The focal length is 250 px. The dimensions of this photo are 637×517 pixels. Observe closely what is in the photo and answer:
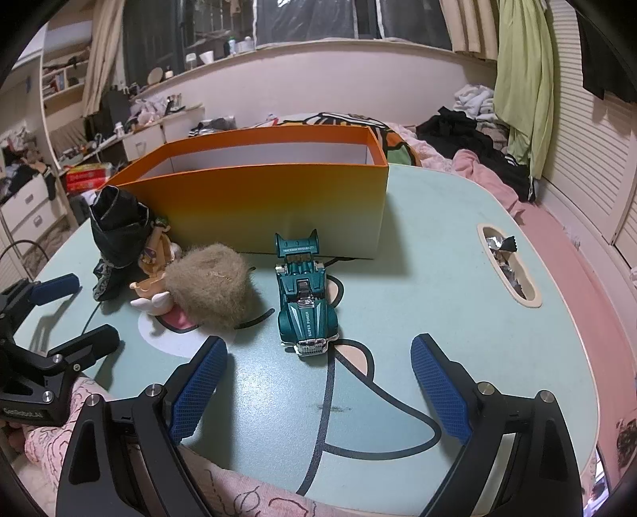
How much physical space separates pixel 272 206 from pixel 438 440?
6.07 inches

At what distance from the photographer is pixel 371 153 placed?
189mm

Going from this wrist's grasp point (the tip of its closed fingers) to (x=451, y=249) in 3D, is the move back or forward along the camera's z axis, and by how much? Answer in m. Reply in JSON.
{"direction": "forward", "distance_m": 0.048}

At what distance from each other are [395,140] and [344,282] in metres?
0.289

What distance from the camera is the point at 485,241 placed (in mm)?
184

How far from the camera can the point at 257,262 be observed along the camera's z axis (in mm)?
171

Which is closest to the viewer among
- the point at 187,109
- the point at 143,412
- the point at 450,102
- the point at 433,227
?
the point at 143,412

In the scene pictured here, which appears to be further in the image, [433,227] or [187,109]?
[187,109]

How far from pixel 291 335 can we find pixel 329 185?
0.082 m

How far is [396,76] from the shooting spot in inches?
38.13

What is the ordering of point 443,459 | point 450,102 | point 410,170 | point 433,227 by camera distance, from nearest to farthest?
point 443,459 → point 433,227 → point 410,170 → point 450,102

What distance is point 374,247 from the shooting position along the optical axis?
162 millimetres

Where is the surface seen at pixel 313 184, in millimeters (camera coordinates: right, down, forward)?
(-2, -47, 130)

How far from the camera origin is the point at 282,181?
0.130 metres

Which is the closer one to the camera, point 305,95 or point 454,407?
point 454,407

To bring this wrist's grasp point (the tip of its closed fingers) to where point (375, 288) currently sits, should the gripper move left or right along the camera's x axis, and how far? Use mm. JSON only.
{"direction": "right", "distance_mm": 35}

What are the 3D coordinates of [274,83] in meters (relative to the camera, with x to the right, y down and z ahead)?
(-0.254, -1.095, 1.118)

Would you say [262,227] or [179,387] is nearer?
[179,387]

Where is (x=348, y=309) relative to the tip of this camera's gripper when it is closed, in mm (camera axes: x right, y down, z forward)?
(17, -14, 11)

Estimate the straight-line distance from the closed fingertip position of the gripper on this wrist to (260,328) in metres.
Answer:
0.033

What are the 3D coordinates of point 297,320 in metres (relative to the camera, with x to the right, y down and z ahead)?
(-0.009, 0.023, 0.113)

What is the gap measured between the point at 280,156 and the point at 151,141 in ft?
4.526

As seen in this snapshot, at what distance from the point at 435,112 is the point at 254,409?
1.502 meters

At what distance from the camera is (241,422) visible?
9.3 centimetres

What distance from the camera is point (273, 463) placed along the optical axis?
0.079 m

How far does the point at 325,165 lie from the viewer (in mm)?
121

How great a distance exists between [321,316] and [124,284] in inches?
6.60
